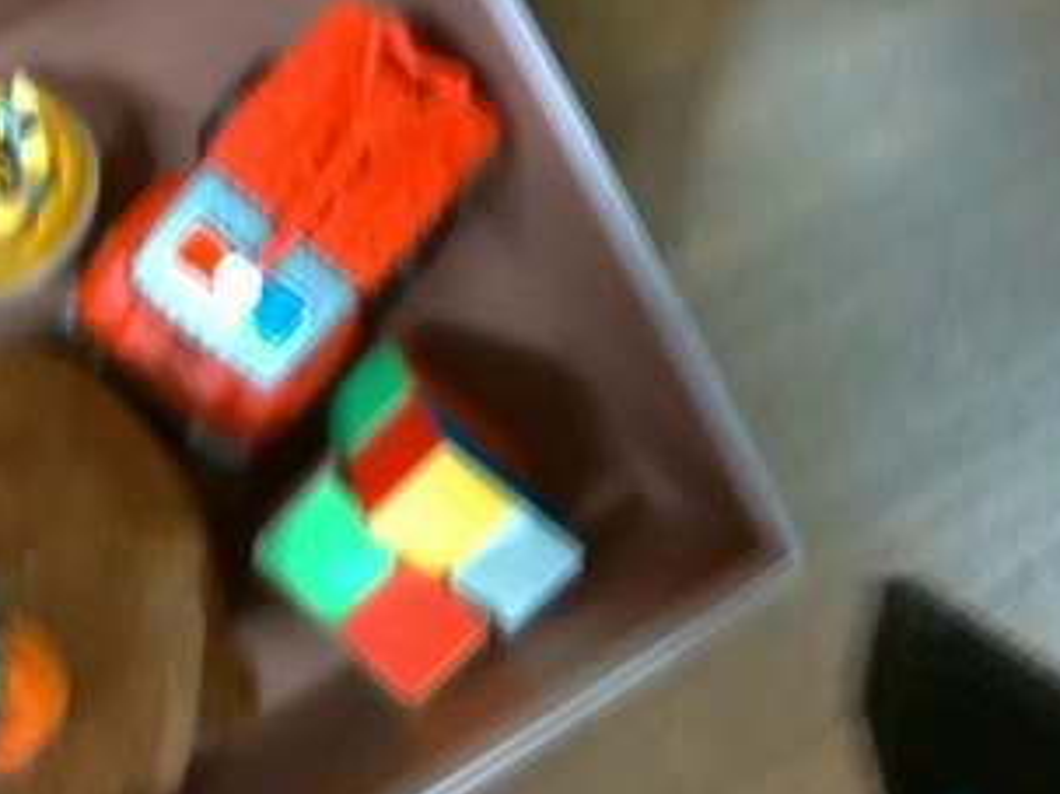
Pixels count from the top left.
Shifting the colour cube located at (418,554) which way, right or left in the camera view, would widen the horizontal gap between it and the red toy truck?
right
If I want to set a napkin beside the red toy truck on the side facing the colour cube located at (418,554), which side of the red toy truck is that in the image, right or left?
right
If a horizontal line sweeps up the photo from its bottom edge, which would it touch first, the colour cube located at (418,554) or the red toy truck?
the colour cube
